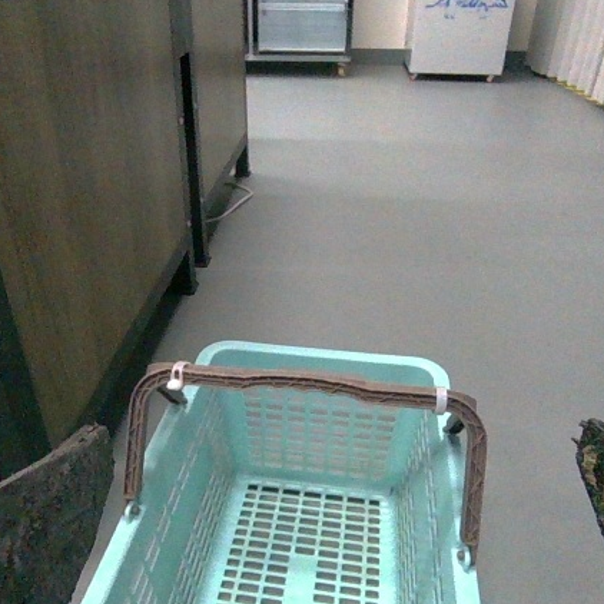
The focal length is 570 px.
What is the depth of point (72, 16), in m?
0.626
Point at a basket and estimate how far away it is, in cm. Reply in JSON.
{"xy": [302, 520], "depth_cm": 70.3}
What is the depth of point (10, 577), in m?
0.075
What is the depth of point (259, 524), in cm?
69.9
